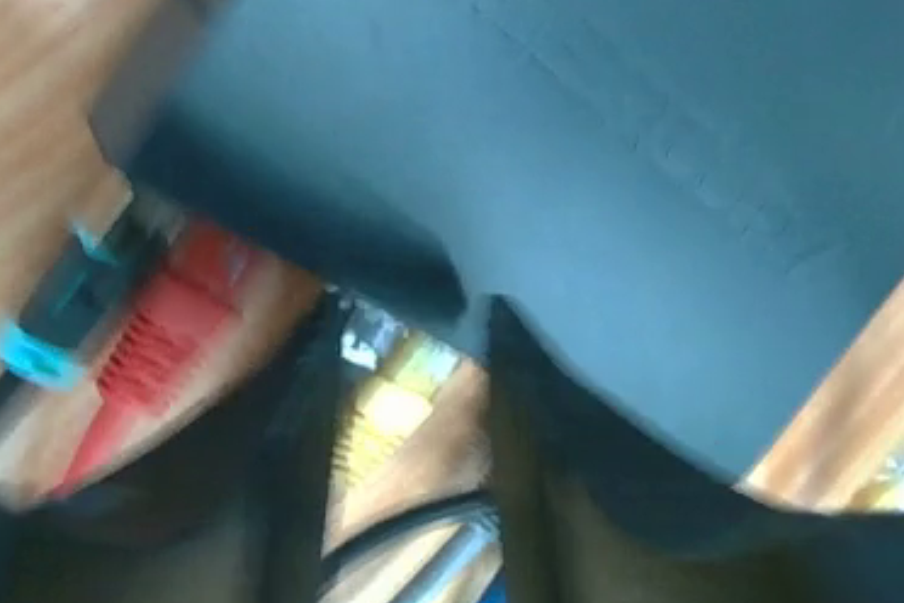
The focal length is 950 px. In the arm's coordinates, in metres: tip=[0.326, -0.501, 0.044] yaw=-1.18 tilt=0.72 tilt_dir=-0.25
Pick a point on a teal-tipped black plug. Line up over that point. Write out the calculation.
Teal-tipped black plug: at (59, 317)
Spot straight below the gripper: (412, 309)
Gap right in the image ≈ -0.049 m
Gap up in the image ≈ 0.001 m
Image right, in the arm's axes = (cos(yaw), sin(yaw)) = (cos(-1.18), sin(-1.18)) = (0.381, -0.925)
Image up, in the arm's axes = (-sin(yaw), cos(yaw)) = (0.925, 0.381)
Move = gap right * image right + gap up * image up = -0.049 * (0.381, -0.925) + 0.001 * (0.925, 0.381) = (-0.018, 0.046) m
New position = tip + move = (0.326, -0.501) + (-0.018, 0.046) = (0.308, -0.455) m
Distance to move = sqrt((-0.018)^2 + 0.046^2) = 0.049 m
Already lined up (within 0.02 m)? 0.049 >= 0.02, so no
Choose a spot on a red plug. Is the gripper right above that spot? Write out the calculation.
Red plug: at (149, 329)
Spot straight below the gripper: (412, 309)
Gap right in the image ≈ -0.036 m
Gap up in the image ≈ -0.004 m
Image right, in the arm's axes = (cos(yaw), sin(yaw)) = (cos(-1.18), sin(-1.18)) = (0.381, -0.925)
Image up, in the arm's axes = (-sin(yaw), cos(yaw)) = (0.925, 0.381)
Move = gap right * image right + gap up * image up = -0.036 * (0.381, -0.925) + (-0.004) * (0.925, 0.381) = (-0.017, 0.032) m
New position = tip + move = (0.326, -0.501) + (-0.017, 0.032) = (0.309, -0.469) m
Distance to move = sqrt((-0.017)^2 + 0.032^2) = 0.036 m
Lined up (within 0.02 m)? 0.036 >= 0.02, so no
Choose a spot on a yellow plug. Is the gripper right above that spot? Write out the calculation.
Yellow plug: at (390, 392)
Spot straight below the gripper: (412, 309)
Gap right in the image ≈ 0.003 m
Gap up in the image ≈ -0.022 m
Image right, in the arm's axes = (cos(yaw), sin(yaw)) = (cos(-1.18), sin(-1.18)) = (0.381, -0.925)
Image up, in the arm's axes = (-sin(yaw), cos(yaw)) = (0.925, 0.381)
Move = gap right * image right + gap up * image up = 0.003 * (0.381, -0.925) + (-0.022) * (0.925, 0.381) = (-0.019, -0.011) m
New position = tip + move = (0.326, -0.501) + (-0.019, -0.011) = (0.307, -0.512) m
Distance to move = sqrt((-0.019)^2 + (-0.011)^2) = 0.022 m
Lined up (within 0.02 m)? 0.022 >= 0.02, so no
